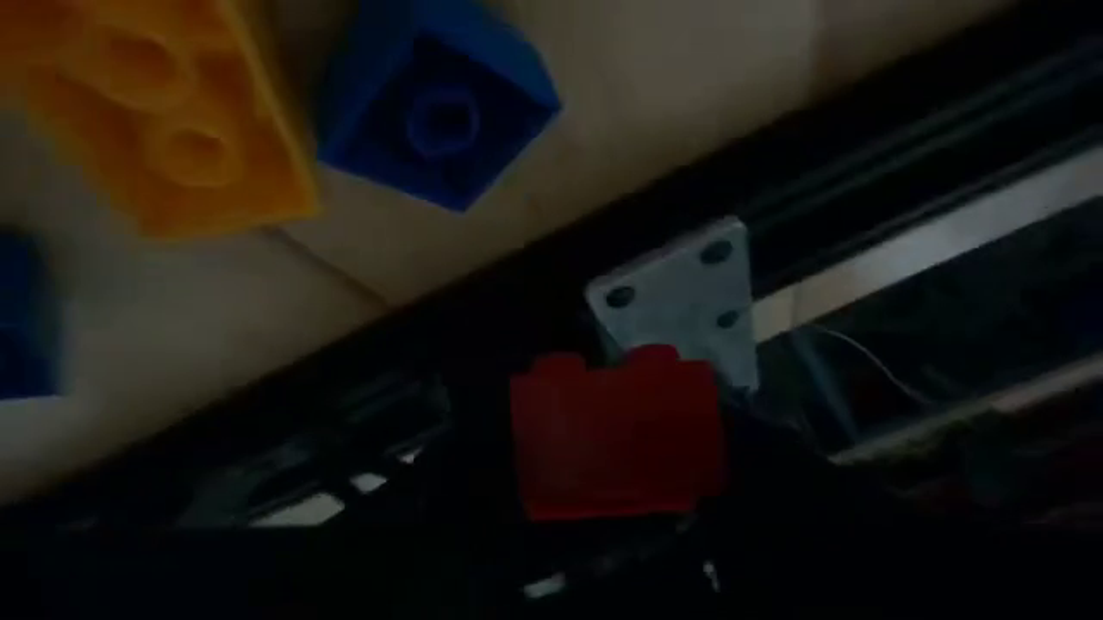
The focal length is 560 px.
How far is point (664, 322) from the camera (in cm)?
19.8
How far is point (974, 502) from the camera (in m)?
2.698
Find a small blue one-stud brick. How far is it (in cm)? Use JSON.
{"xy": [442, 95], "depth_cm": 9.5}
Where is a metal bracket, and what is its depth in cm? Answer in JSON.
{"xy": [674, 310], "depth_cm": 19.2}
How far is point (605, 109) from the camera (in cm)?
13.3
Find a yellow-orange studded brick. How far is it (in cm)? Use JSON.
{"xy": [166, 105], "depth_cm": 7.7}
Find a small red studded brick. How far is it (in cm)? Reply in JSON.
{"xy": [617, 431], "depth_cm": 8.5}
